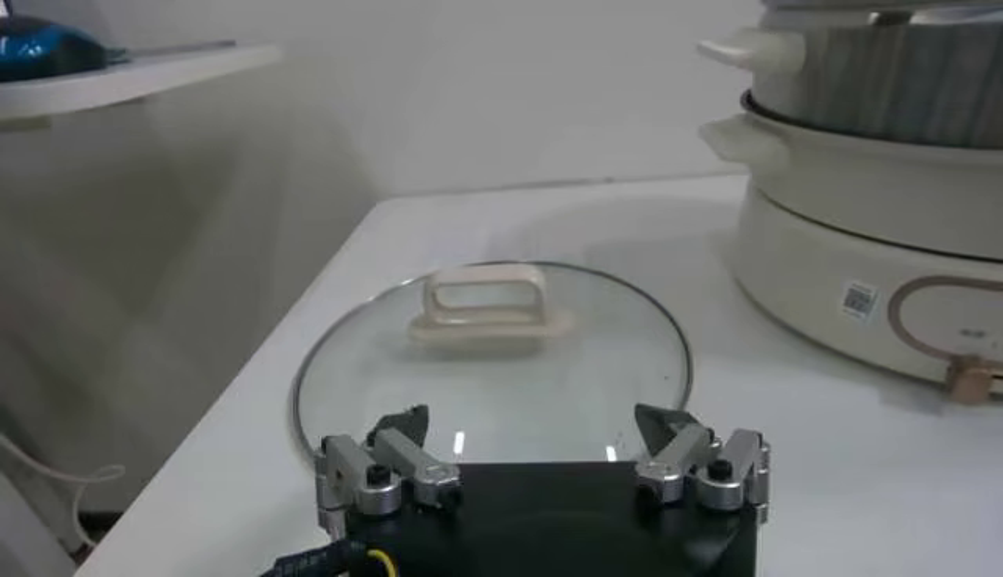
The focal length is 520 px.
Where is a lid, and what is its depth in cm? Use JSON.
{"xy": [527, 347], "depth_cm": 38.9}
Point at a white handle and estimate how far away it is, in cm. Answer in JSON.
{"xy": [760, 50], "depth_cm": 31.0}
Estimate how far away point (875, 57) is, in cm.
26.4
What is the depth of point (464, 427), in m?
0.326
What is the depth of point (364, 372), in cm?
38.1
